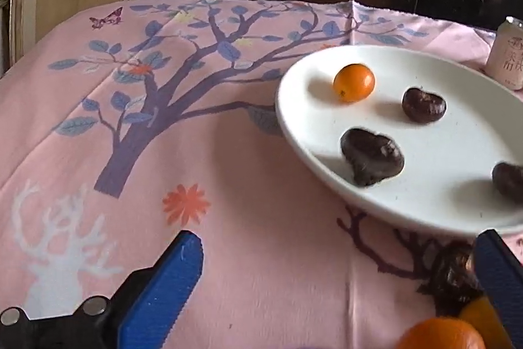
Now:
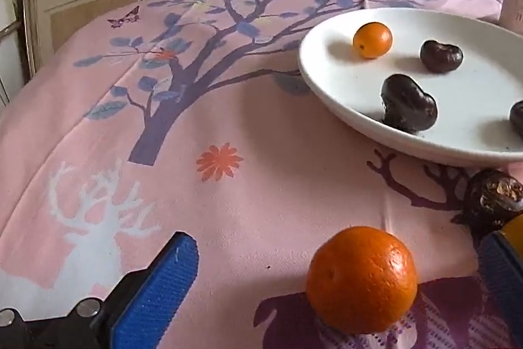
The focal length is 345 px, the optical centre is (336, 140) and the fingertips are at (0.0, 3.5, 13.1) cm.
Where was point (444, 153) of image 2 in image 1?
[414, 221]
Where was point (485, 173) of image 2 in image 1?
[456, 245]
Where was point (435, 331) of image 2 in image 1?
out of view
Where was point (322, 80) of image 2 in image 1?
[296, 124]
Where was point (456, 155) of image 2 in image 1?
[426, 223]
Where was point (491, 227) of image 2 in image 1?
[456, 303]
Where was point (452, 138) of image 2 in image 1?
[425, 201]
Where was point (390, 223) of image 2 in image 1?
[354, 290]
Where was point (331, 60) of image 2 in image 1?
[309, 100]
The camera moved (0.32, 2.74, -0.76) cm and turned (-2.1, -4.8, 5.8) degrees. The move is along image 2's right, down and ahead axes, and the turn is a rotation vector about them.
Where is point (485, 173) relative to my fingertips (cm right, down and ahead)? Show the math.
In image 1: (456, 245)
Lens distortion: too large to triangulate
Depth by eye ≈ 19.3 cm
Right of the camera ≈ 9.0 cm
Down from the camera ≈ 2.0 cm
Offset = (right, down, depth) − fingertips = (9.0, 2.0, 19.3) − (0.0, 3.5, 13.1) = (9.0, -1.5, 6.2) cm
If I closed now, would that point be between the fingertips? no
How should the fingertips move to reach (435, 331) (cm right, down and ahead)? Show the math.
In image 1: out of view, so can't triangulate
Depth by eye ≈ 13.7 cm
Right of the camera ≈ 4.6 cm
Down from the camera ≈ 8.8 cm
Offset = (right, down, depth) − fingertips = (4.6, 8.8, 13.7) − (0.0, 3.5, 13.1) = (4.6, 5.3, 0.6) cm
If I closed now, would that point be between the fingertips? no
